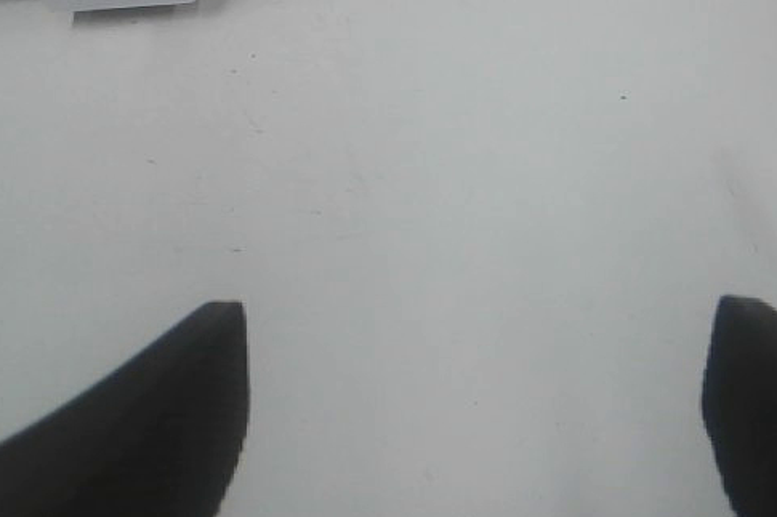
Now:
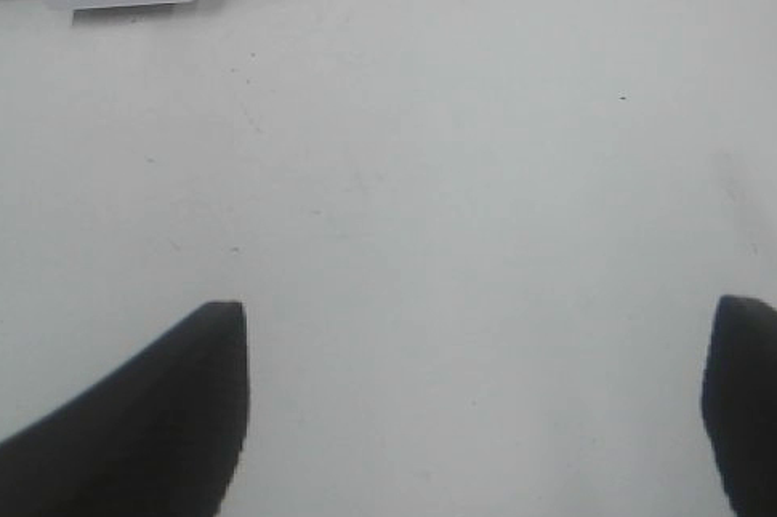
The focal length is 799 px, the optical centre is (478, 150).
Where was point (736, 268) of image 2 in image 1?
[736, 267]
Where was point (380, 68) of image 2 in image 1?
[380, 68]
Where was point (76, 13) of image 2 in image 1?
[76, 15]
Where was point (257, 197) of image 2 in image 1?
[257, 198]
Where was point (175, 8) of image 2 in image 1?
[175, 10]
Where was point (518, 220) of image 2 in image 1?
[518, 220]
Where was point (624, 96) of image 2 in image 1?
[624, 96]
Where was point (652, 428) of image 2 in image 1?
[653, 428]
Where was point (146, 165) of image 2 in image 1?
[147, 166]
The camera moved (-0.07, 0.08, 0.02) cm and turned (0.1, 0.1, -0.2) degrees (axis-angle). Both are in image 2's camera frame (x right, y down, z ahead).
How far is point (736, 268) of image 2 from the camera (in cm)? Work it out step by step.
In image 1: (736, 267)
Lens distortion: small
Corrected for the turn = (736, 267) rotated by (-0.1, -0.1, 0.2) degrees = (734, 269)
Shift in x = 734 - 736 = -2 px, too small to triangulate
Estimated depth ≈ 40.2 cm
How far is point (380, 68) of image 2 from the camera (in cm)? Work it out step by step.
In image 1: (380, 68)
Lens distortion: small
Corrected for the turn = (380, 68) rotated by (-0.1, -0.1, 0.2) degrees = (379, 69)
Shift in x = 379 - 380 = -1 px, too small to triangulate
Estimated depth ≈ 49.3 cm
